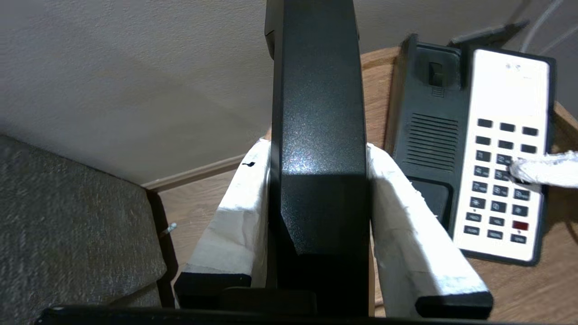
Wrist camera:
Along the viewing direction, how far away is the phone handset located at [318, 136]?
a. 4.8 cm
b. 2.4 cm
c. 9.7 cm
c.
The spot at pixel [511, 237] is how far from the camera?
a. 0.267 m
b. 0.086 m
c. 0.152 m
a.
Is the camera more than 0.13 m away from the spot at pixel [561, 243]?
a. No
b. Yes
b.
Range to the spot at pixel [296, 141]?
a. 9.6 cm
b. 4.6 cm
a.
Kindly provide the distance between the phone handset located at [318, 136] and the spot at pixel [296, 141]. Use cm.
0.7 cm
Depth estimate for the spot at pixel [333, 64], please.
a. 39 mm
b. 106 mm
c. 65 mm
b.
